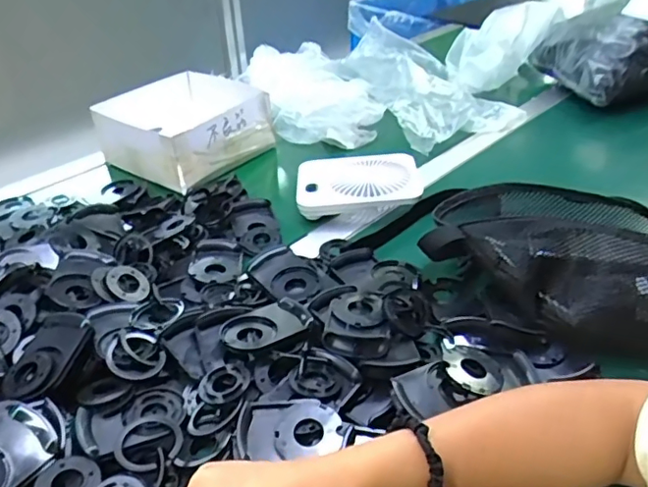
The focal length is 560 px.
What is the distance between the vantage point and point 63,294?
551 mm

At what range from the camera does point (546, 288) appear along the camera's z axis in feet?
1.857

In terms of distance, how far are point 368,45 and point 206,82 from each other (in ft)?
1.079

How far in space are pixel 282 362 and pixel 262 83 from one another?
0.703 m

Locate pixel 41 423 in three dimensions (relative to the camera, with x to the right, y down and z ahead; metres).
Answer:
(-0.219, 0.140, 0.433)

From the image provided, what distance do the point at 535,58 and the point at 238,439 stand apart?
0.995m

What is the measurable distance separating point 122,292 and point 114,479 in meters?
0.209

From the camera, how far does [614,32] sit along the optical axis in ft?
3.201

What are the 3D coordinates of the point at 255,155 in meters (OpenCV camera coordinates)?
(-0.109, -0.141, 0.894)

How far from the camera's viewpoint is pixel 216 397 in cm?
46.1

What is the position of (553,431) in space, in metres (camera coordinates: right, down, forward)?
(0.153, 0.125, 0.372)

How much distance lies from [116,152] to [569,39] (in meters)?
0.828

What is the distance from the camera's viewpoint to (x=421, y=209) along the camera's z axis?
717mm

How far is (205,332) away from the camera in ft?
1.737

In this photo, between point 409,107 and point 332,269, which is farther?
point 409,107

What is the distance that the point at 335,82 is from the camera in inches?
39.51

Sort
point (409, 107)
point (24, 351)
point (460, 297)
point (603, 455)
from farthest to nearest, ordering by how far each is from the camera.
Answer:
point (409, 107), point (460, 297), point (24, 351), point (603, 455)

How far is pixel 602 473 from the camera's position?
0.382 m

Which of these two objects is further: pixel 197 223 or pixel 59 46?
pixel 59 46

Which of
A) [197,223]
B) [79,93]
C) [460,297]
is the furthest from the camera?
[79,93]

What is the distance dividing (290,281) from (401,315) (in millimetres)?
136

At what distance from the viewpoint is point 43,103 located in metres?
1.653

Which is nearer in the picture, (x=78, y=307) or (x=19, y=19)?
(x=78, y=307)
